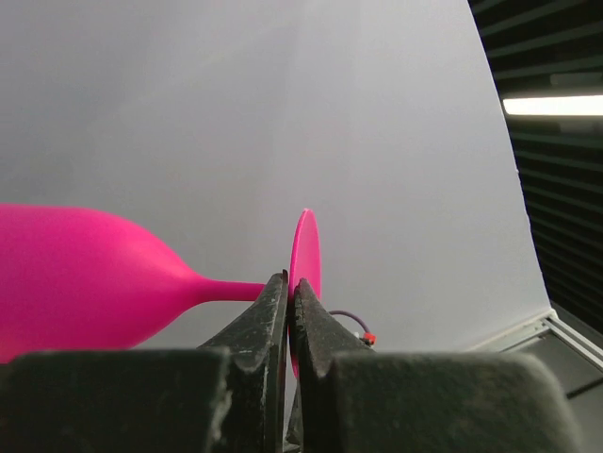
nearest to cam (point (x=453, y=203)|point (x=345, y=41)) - Point (x=345, y=41)
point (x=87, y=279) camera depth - 0.152 m
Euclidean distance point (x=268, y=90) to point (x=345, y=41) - 0.145 m
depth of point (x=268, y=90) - 0.611 m
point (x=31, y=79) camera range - 0.607 m
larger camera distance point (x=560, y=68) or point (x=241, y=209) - Point (x=560, y=68)
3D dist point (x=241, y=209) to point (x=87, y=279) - 0.530 m
